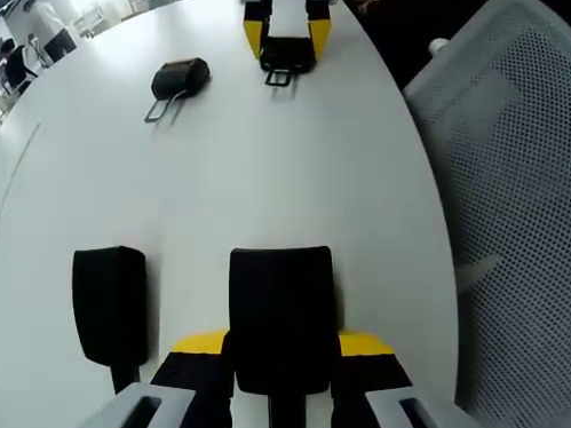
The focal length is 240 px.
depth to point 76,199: 16.1 centimetres.
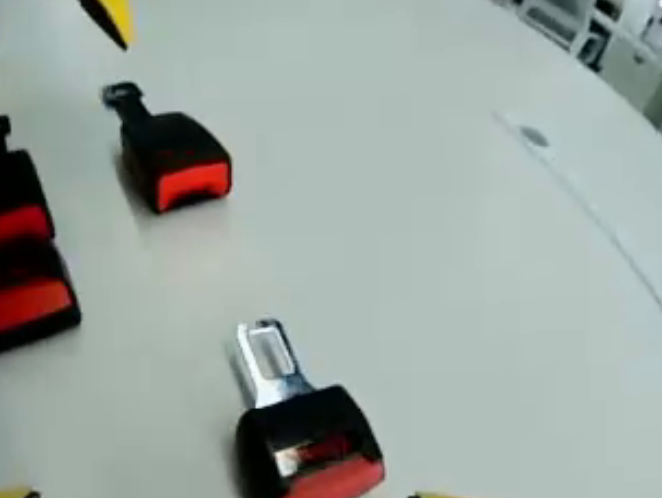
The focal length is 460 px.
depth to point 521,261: 31.4 centimetres.
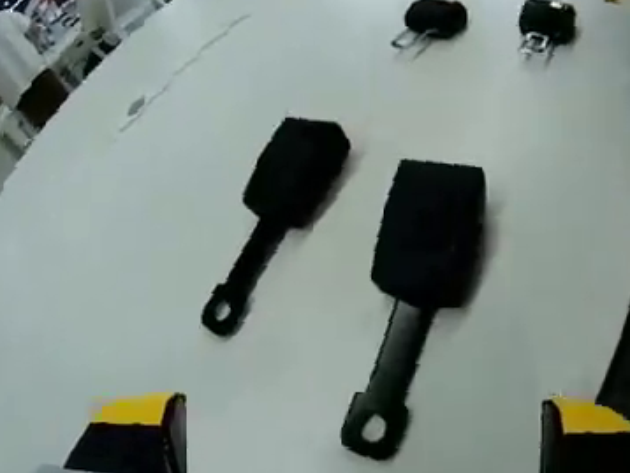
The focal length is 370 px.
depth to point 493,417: 15.6 centimetres.
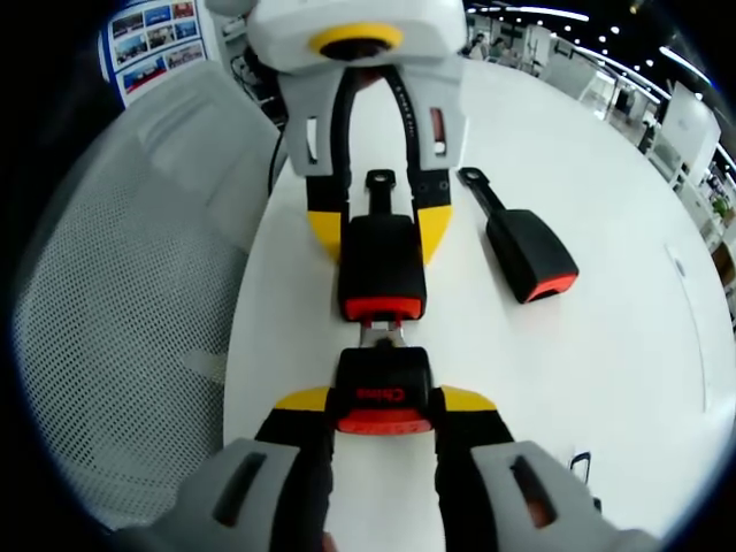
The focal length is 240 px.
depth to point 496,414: 7.4 centimetres.
